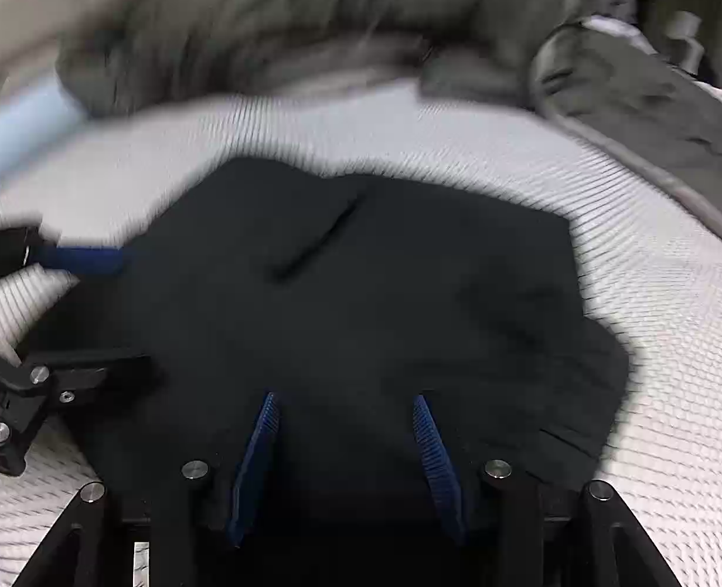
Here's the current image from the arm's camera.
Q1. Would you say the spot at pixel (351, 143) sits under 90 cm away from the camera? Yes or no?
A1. Yes

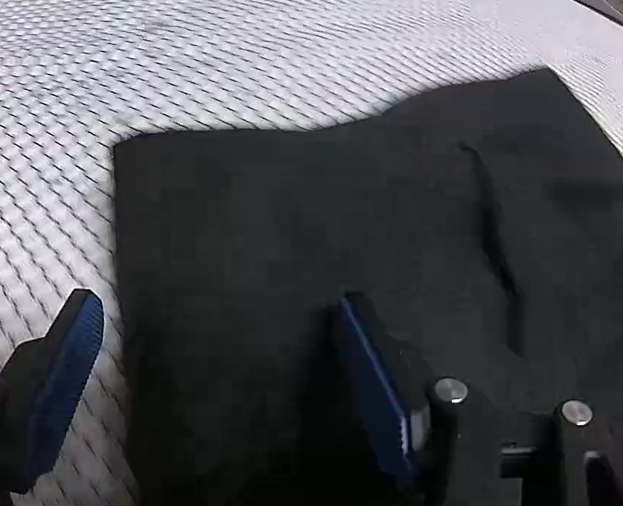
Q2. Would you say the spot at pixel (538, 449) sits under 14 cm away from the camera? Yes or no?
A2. Yes

